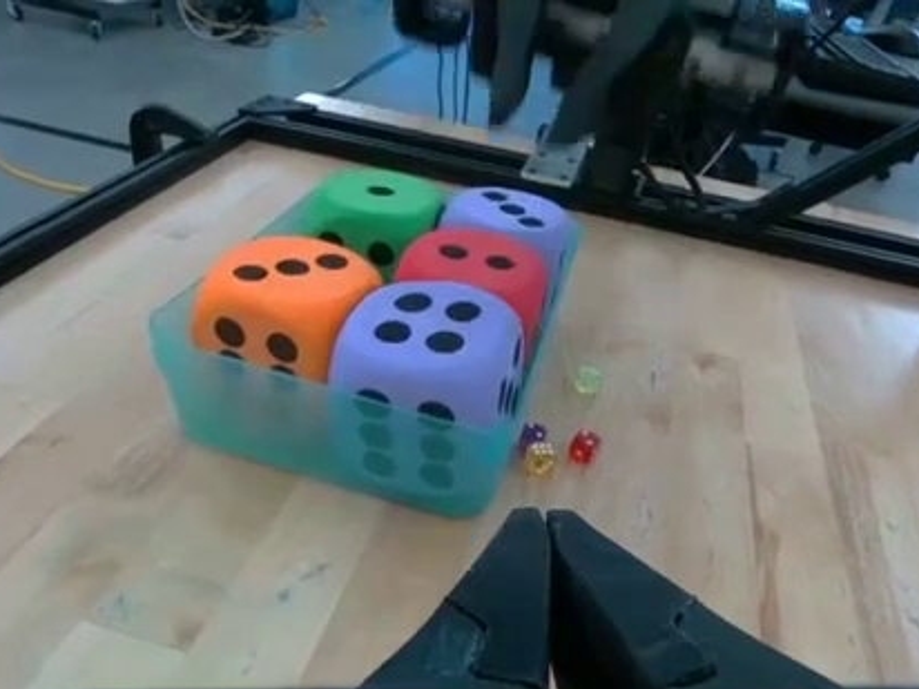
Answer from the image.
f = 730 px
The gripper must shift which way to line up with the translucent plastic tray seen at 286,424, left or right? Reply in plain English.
Relative to the gripper, the translucent plastic tray seen at 286,424 is on the left.
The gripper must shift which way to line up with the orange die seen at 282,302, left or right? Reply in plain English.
Relative to the gripper, the orange die seen at 282,302 is on the left.
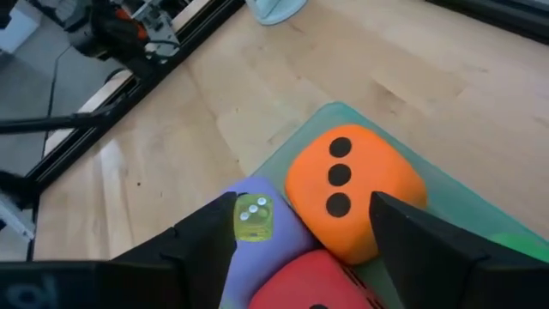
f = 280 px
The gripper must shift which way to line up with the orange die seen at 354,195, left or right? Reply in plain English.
Relative to the gripper, the orange die seen at 354,195 is on the right.
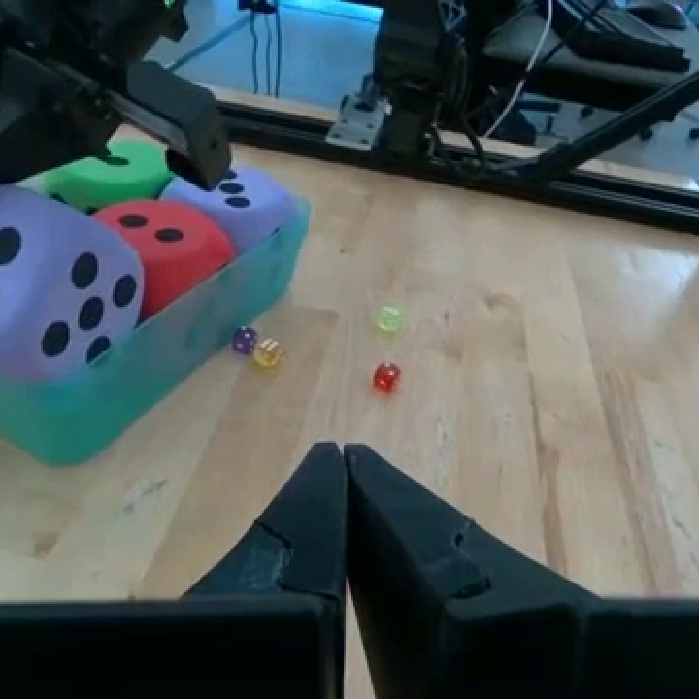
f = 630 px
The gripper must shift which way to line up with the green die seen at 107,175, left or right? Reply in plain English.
Relative to the gripper, the green die seen at 107,175 is on the left.
